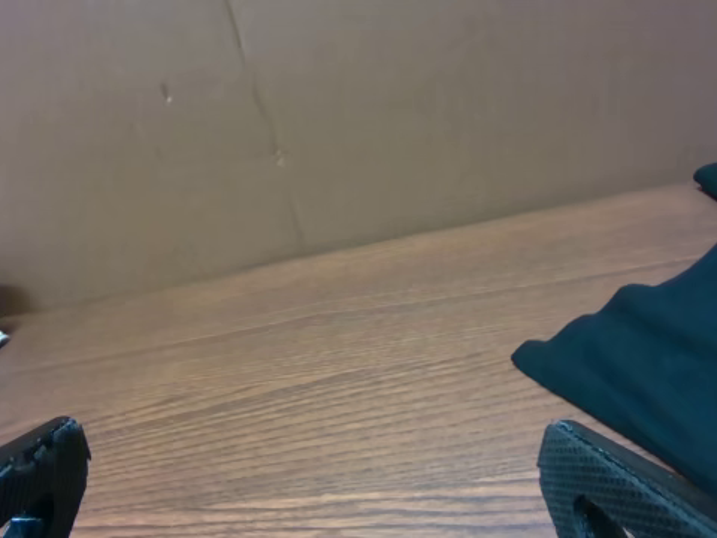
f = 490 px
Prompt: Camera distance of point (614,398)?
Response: It's 32.7 centimeters away.

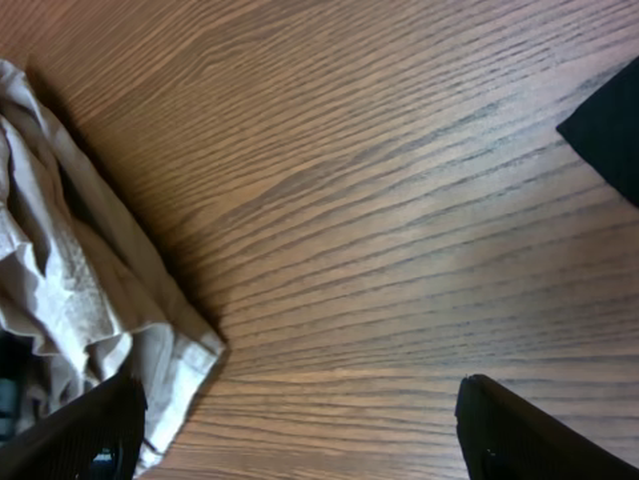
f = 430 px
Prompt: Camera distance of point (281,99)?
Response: It's 25.1 centimeters away.

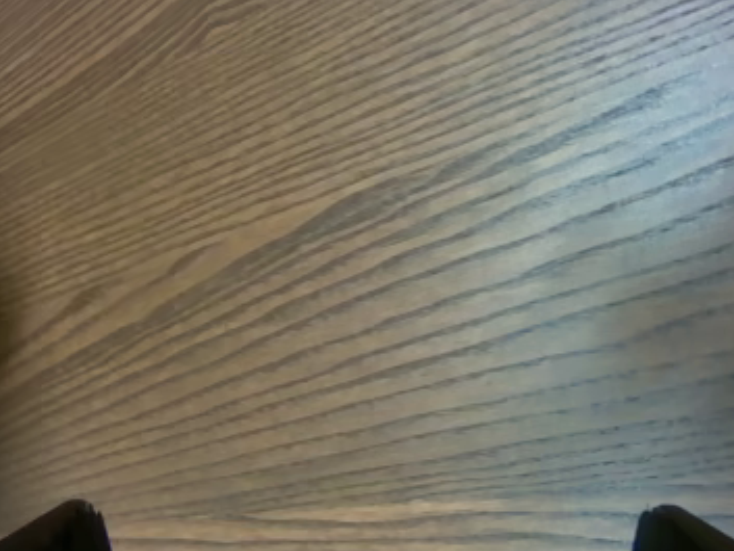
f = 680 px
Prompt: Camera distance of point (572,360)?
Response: It's 22.4 centimeters away.

